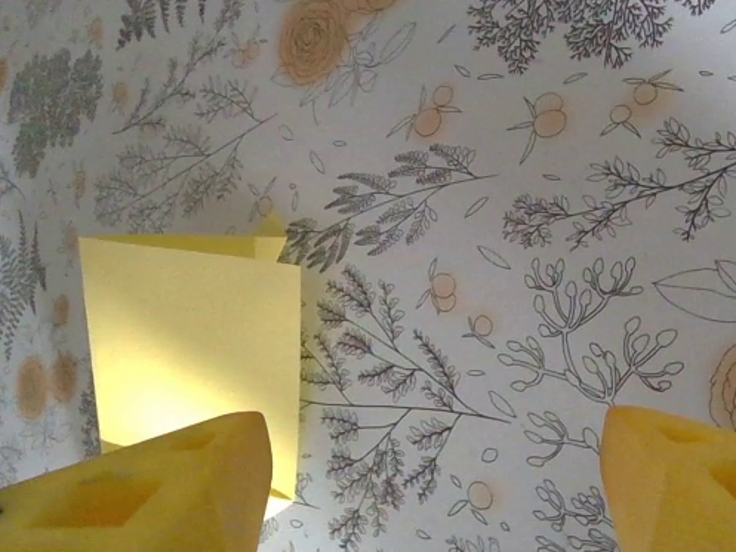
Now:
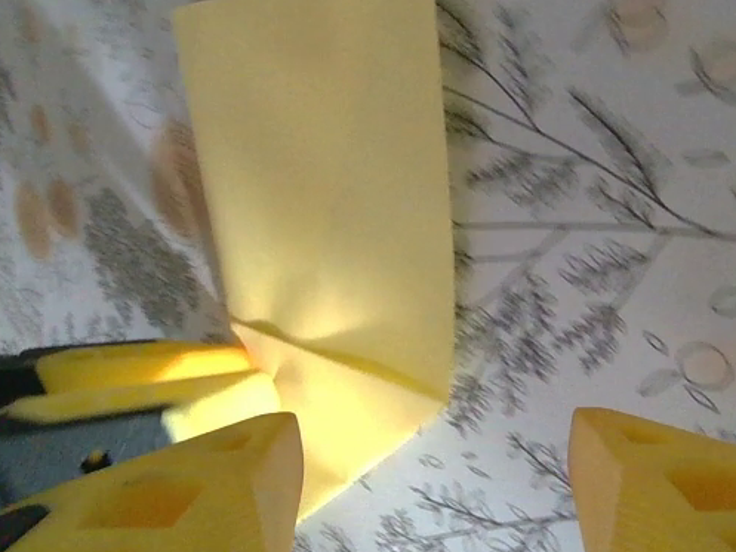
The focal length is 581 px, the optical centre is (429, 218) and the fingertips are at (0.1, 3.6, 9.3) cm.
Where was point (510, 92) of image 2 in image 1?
[383, 327]
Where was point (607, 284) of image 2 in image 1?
[431, 444]
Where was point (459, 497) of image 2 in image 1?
out of view
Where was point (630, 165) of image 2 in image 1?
[442, 374]
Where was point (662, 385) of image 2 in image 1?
[459, 508]
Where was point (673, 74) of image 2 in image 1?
[460, 327]
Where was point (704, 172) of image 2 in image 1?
[475, 381]
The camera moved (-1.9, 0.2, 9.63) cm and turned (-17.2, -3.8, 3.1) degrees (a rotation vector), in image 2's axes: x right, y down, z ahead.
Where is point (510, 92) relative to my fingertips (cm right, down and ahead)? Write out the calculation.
Match in image 1: (383, 327)
Lens distortion: small
Corrected for the turn = (383, 327) rotated by (17.2, 3.8, -3.1) degrees = (423, 152)
Parallax in x = 423 − 510 = -87 px
Pixels from centre = 423 − 429 = -6 px
Depth = (focal length × move right − pixels from centre × move ahead) / parallax = (581 × (-1.9) − (-6) × 9.63) / (-87) = (-1103.9 − (-57.78)) / (-87) = -1046.12 / (-87) = 12.0 cm
Right of the camera = (x − centre x) × depth / focal length = (510 − 429) × 12.0 / 581 = 1.7 cm
Down from the camera = (y − centre y) × depth / focal length = (92 − 218) × 12.0 / 581 = -2.6 cm
From the fingertips = (right, down, depth) − fingertips = (1.7, -2.6, 12.0) − (0.1, 3.6, 9.3) = (1.6, -6.2, 2.7) cm
Between the fingers? no
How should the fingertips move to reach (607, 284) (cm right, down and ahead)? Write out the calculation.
Match in image 1: (431, 444)
Lens distortion: small
Corrected for the turn = (431, 444) rotated by (17.2, 3.8, -3.1) degrees = (475, 258)
Parallax in x = 475 − 607 = -132 px
Pixels from centre = 475 − 429 = 46 px
Depth = (focal length × move right − pixels from centre × move ahead) / parallax = (581 × (-1.9) − 46 × 9.63) / (-132) = (-1103.9 − 442.98) / (-132) = -1546.88 / (-132) = 11.7 cm
Right of the camera = (x − centre x) × depth / focal length = (607 − 429) × 11.7 / 581 = 3.6 cm
Down from the camera = (y − centre y) × depth / focal length = (284 − 218) × 11.7 / 581 = 1.3 cm
From the fingertips = (right, down, depth) − fingertips = (3.6, 1.3, 11.7) − (0.1, 3.6, 9.3) = (3.5, -2.3, 2.4) cm
Between the fingers? no
